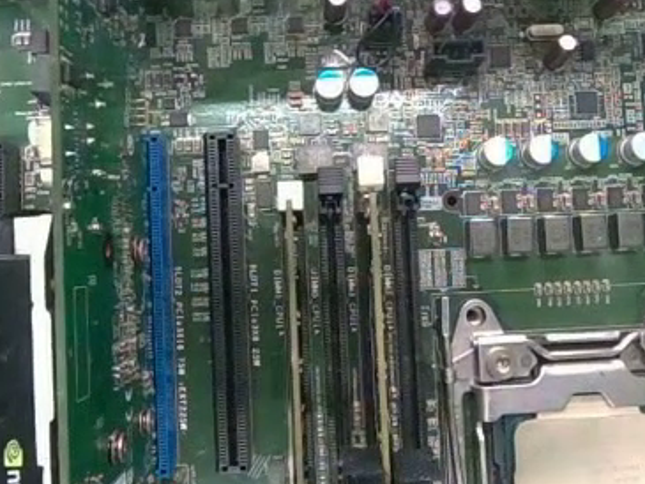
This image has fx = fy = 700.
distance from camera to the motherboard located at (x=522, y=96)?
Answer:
19.7cm
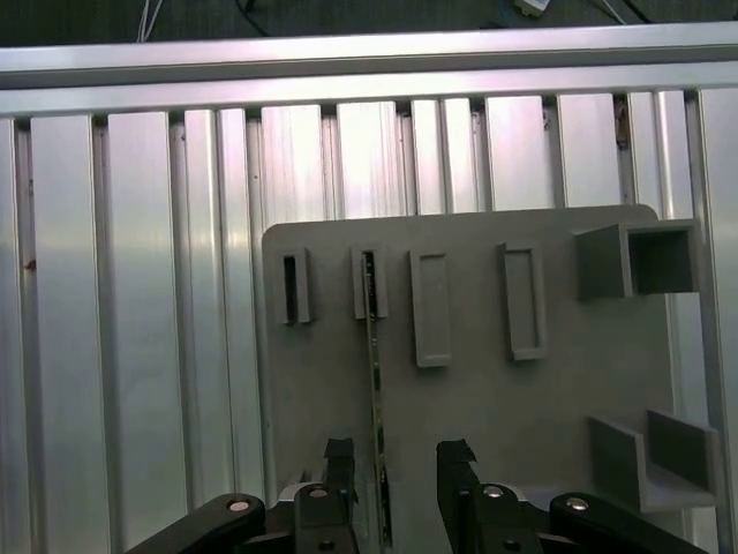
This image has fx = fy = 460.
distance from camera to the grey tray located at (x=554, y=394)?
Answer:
23.2cm
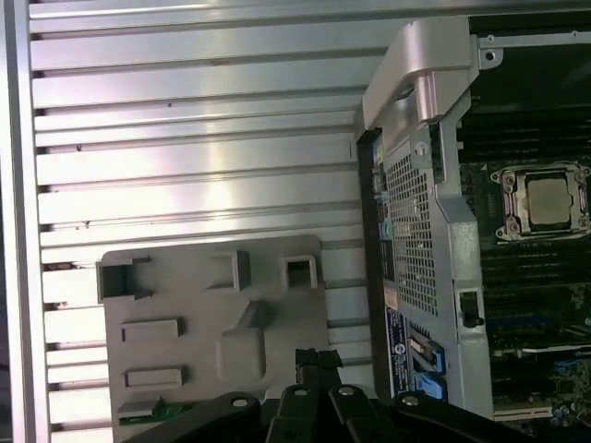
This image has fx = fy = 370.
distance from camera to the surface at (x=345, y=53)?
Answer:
37.8cm
